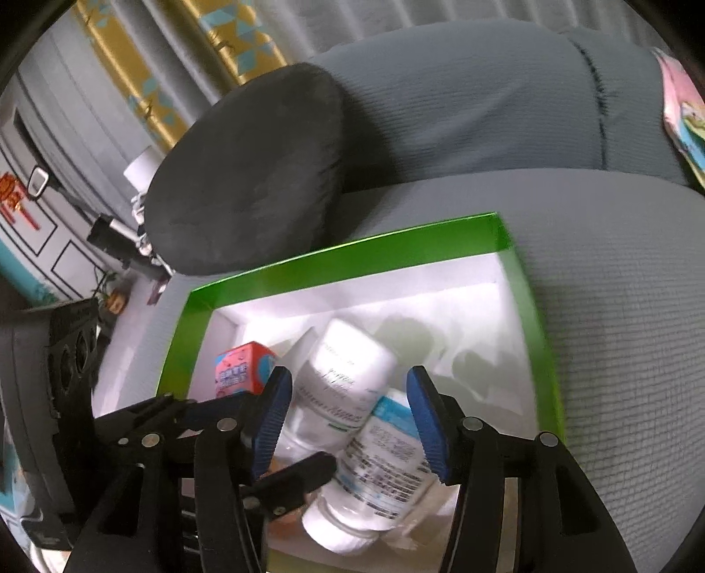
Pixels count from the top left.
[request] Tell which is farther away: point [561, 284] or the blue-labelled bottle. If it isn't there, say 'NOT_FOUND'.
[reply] point [561, 284]
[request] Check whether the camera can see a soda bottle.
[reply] no
